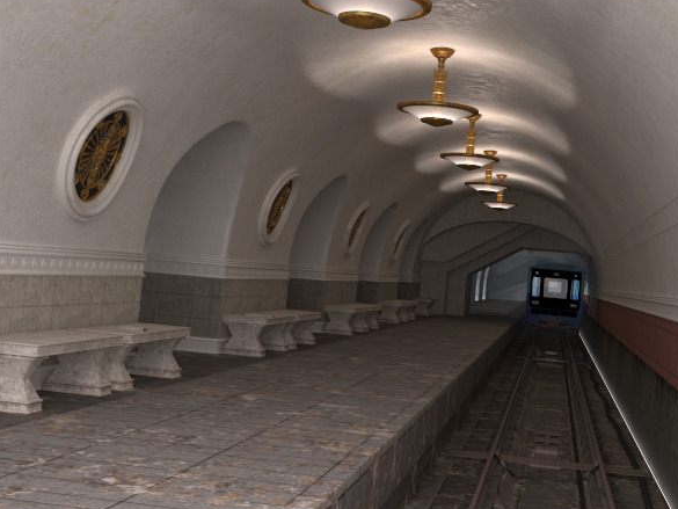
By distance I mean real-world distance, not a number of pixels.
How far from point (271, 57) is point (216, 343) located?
4250 millimetres

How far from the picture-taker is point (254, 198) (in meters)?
14.2

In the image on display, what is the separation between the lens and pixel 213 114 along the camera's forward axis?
1123cm

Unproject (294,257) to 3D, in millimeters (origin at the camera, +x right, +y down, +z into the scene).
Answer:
(-828, 59, 19623)

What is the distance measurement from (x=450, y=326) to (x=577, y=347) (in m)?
14.6

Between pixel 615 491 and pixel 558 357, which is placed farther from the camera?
pixel 558 357

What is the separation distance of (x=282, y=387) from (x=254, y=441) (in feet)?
10.5

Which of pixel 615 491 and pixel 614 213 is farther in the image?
pixel 614 213

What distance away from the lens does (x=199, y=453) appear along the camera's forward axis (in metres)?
6.67

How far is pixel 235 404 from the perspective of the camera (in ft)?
29.7

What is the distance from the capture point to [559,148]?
58.2 feet

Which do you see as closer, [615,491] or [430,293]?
[615,491]

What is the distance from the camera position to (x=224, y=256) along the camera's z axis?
13.6m

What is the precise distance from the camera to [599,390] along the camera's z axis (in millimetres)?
22558

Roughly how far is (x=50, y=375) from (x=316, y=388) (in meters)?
2.75

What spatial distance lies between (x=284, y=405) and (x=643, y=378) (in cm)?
782

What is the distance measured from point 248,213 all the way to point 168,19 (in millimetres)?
5571

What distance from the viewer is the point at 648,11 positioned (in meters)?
6.84

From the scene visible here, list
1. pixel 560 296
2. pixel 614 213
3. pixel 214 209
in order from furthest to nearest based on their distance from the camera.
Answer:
pixel 560 296 → pixel 614 213 → pixel 214 209

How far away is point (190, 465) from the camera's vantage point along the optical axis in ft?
20.6

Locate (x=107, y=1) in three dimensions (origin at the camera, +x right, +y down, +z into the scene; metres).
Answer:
(-1.77, -1.94, 7.89)

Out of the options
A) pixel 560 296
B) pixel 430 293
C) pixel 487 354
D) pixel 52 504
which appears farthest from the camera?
pixel 560 296

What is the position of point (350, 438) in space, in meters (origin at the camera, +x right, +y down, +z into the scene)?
(0.09, 1.35, 7.68)
